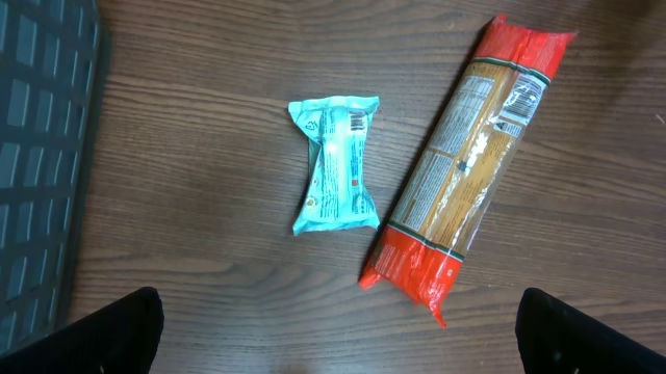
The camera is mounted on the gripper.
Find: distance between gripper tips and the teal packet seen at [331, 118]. 22.9 centimeters.
